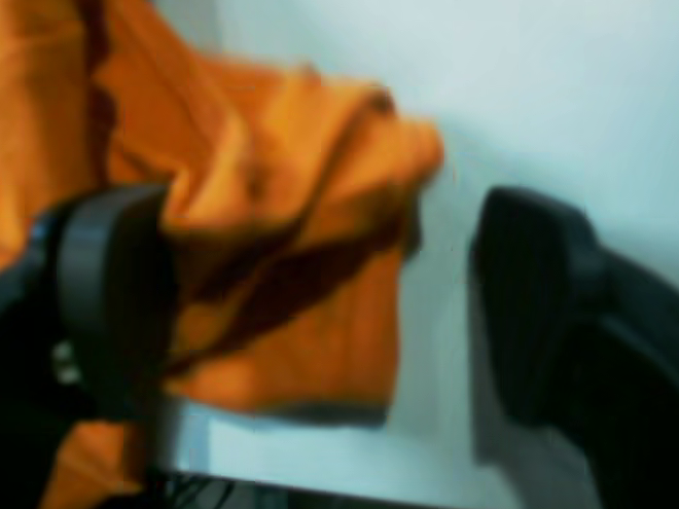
The range from the camera to the spot at pixel 242,29 is 14.8 cm.
The range from the camera to the spot at pixel 150,88 is 13.1 cm.
The range from the camera to the spot at pixel 604,155 is 12.7 cm.
The range from the camera to the spot at pixel 473,0 is 13.3 cm.
The range from the camera to the spot at pixel 274,402 is 14.3 cm.
The range from the camera to the spot at pixel 583,201 is 12.9 cm.
The spot at pixel 365,432 lies at roughly 14.7 cm from the camera.
